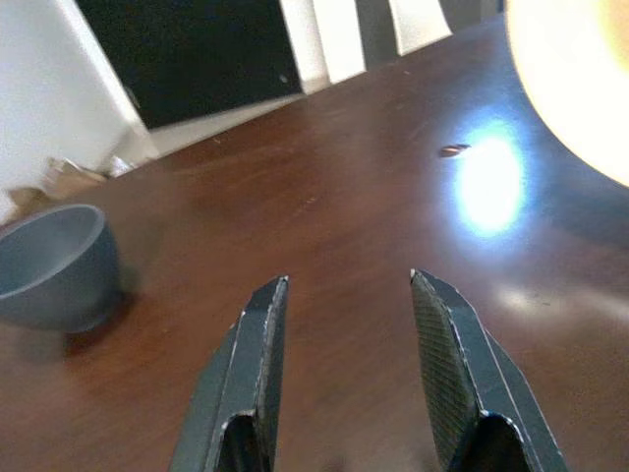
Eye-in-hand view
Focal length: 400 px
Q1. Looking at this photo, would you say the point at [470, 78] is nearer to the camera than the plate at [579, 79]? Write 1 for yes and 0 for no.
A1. 0

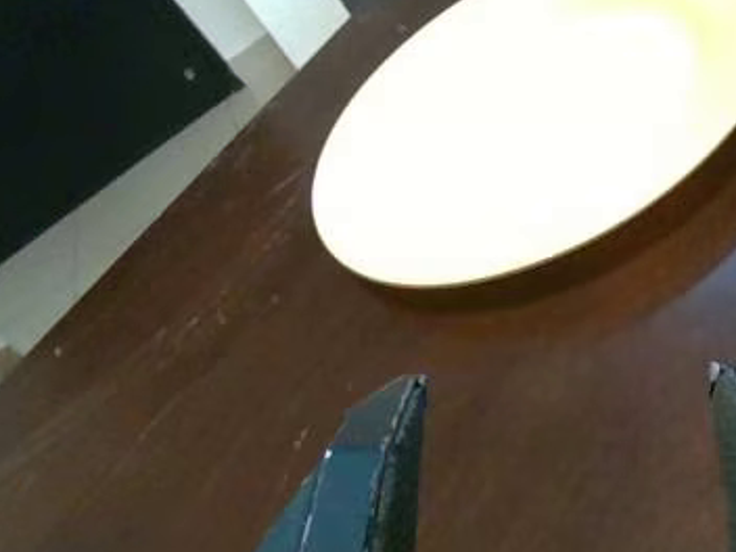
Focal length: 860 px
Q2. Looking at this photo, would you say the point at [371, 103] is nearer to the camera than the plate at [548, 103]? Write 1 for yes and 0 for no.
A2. 0

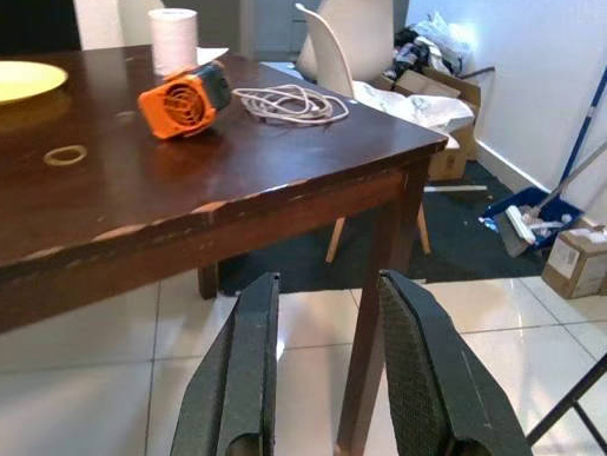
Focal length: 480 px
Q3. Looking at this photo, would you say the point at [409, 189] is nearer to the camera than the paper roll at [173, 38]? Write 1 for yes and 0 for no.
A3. 1

